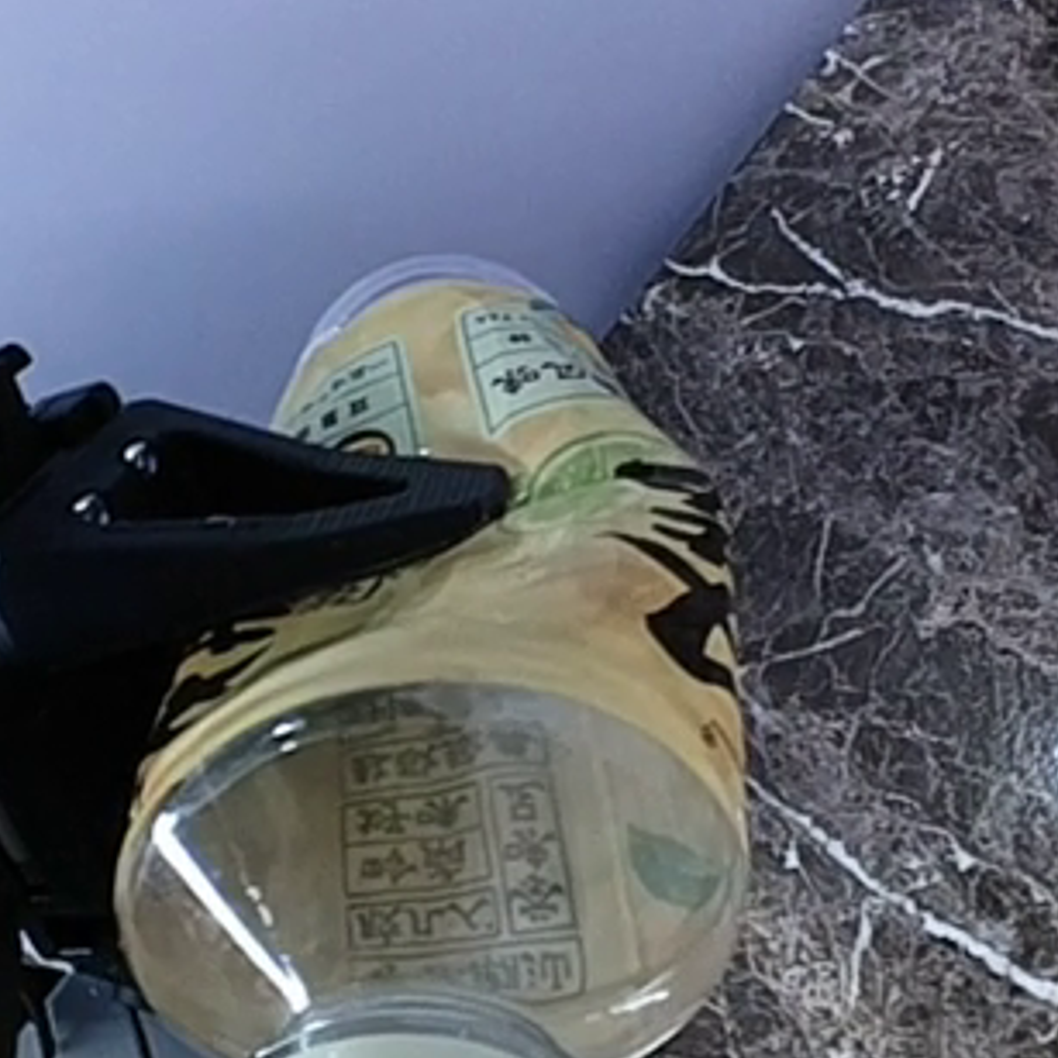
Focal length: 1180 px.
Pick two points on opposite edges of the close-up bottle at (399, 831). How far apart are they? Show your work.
Real span: about 6.4 cm
Edge pixels: (155, 745), (733, 950)
Apparent span = sqrt((733 - 155)^2 + (950 - 745)^2) = 613 px
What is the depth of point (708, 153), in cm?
66.5
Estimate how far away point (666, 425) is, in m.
0.582
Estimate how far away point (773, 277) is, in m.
0.566
